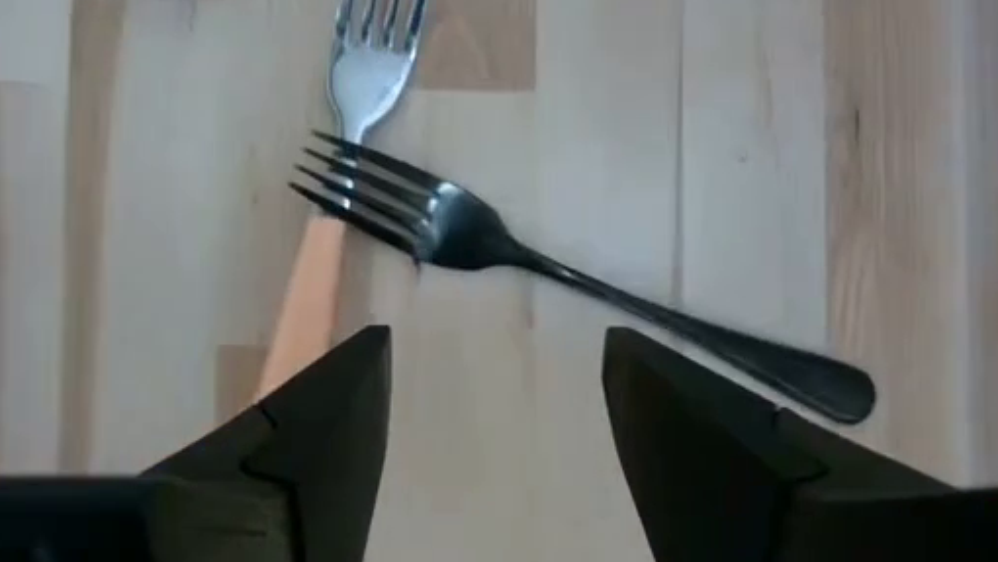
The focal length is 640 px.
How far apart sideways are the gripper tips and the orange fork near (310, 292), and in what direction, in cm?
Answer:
4.7 cm left
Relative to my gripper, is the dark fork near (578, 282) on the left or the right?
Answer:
right
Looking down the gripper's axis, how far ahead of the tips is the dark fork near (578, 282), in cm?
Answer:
6.9 cm
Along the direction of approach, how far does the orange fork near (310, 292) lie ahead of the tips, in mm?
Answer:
66 mm
